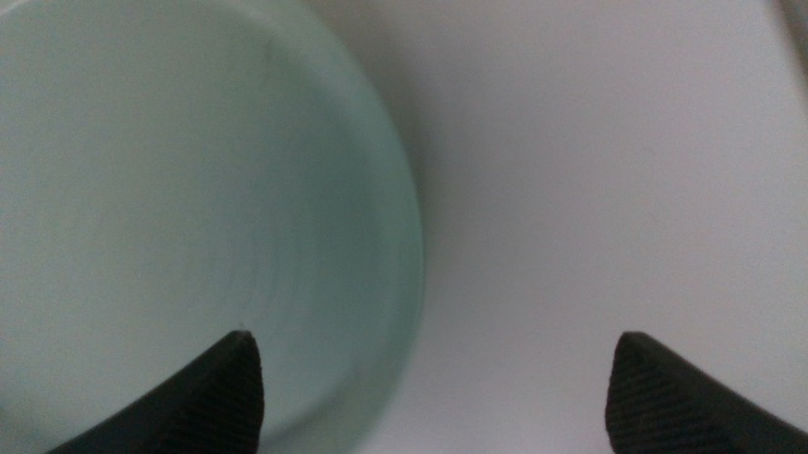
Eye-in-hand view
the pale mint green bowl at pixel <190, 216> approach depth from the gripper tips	8 centimetres
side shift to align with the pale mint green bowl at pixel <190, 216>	left 8 centimetres
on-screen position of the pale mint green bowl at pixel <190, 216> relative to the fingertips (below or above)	above
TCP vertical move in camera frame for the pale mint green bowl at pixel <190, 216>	up
